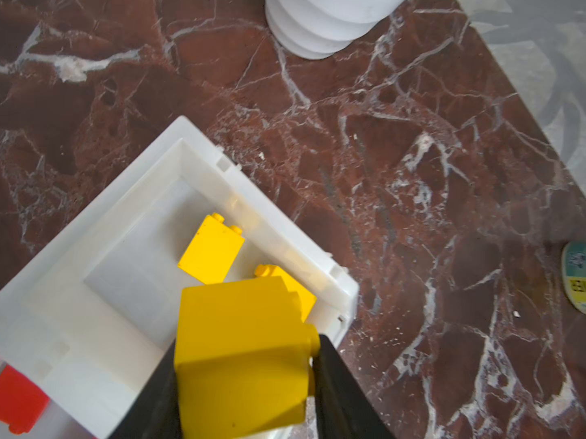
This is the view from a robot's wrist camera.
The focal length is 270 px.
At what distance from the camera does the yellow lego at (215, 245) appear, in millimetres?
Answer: around 191 mm
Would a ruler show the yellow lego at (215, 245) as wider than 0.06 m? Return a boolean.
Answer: false
